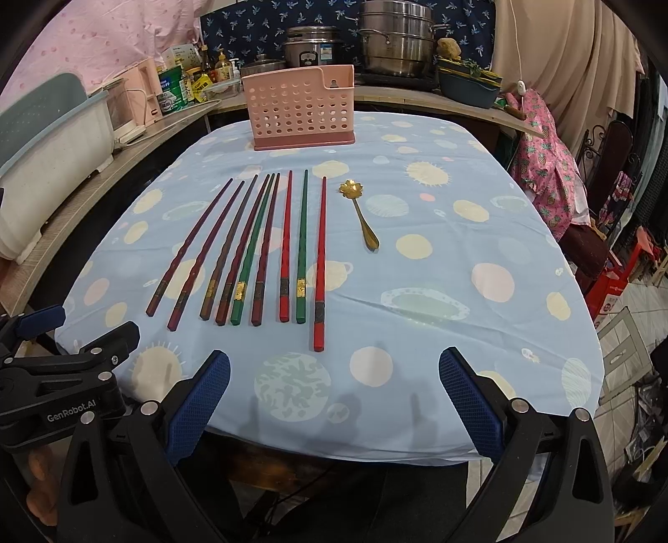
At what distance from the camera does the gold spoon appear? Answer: ~24.7 centimetres
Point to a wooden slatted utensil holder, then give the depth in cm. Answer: Not in the image
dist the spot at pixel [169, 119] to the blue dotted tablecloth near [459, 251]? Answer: ~83.9 centimetres
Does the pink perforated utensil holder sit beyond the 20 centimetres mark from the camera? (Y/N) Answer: Y
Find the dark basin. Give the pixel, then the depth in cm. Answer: [470, 86], 56.2 centimetres
